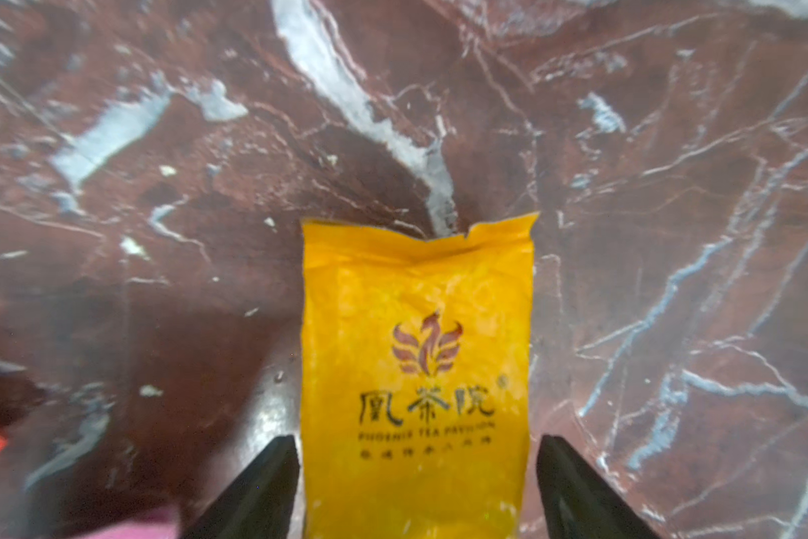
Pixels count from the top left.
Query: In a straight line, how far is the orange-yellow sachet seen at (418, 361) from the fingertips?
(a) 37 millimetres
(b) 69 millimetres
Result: (a) 37 millimetres
